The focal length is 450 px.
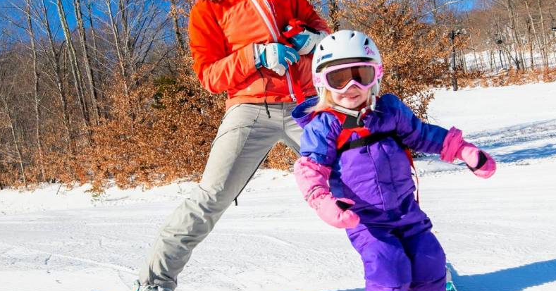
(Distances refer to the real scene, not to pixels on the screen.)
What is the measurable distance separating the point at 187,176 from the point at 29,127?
2437 centimetres

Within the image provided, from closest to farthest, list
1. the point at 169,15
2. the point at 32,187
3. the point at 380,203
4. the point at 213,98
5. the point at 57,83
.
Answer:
the point at 380,203
the point at 213,98
the point at 169,15
the point at 32,187
the point at 57,83

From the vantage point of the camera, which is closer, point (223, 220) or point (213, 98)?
point (223, 220)

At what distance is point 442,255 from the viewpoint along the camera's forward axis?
1800 millimetres

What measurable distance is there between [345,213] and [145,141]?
35.8ft

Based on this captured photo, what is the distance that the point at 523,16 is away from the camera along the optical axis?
44.0 m

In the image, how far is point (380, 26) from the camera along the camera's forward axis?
36.7 feet

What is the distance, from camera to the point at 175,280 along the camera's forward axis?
2.18 meters

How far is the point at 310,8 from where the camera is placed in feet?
8.20

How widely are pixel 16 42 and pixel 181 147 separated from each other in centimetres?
1910

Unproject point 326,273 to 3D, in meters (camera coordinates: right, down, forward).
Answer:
(0.30, 0.79, 2.82)

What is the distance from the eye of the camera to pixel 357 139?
1808mm

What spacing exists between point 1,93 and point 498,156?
24.4 metres

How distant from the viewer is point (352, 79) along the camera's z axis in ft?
6.16

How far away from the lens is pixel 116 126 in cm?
1287

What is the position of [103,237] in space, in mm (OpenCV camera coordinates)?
(-1777, 927, 4597)

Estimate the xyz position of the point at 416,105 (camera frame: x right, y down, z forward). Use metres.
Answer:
(3.47, -1.02, 11.33)

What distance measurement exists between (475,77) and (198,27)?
34.7 ft

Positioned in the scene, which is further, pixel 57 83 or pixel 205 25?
pixel 57 83

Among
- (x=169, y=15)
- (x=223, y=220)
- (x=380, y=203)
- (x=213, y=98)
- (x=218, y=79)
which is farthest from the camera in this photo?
(x=169, y=15)

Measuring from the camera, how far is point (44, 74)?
25.4 m

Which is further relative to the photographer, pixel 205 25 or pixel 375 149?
pixel 205 25

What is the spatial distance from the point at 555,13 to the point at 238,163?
167 feet
